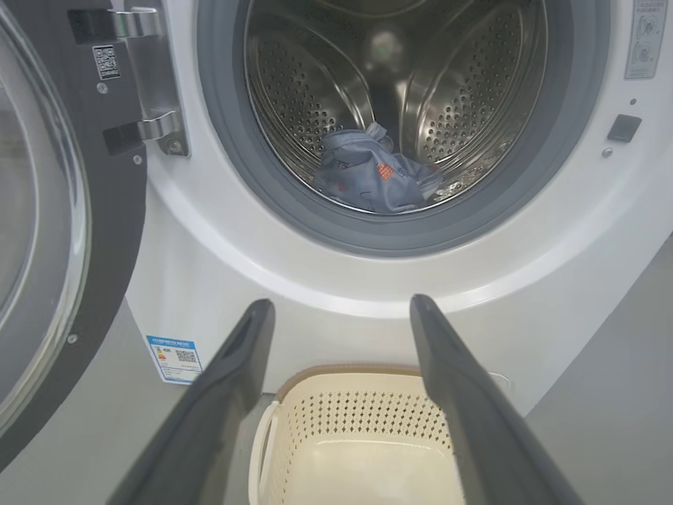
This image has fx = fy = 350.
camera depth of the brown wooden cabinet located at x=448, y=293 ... brown wooden cabinet not found
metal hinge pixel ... x=148, y=78
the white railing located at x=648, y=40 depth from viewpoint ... not in the image
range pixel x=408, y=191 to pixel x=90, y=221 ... 31.3 cm
